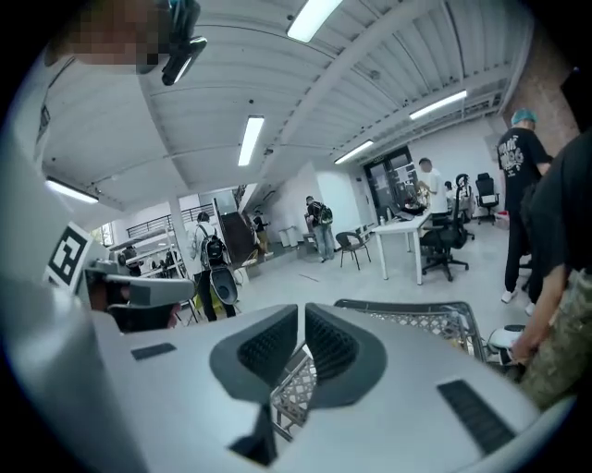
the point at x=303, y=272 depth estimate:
307 centimetres
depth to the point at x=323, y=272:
273 centimetres
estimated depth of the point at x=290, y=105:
166 centimetres
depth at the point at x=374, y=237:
404 centimetres
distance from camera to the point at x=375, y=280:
187 centimetres
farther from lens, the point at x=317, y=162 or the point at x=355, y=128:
the point at x=317, y=162
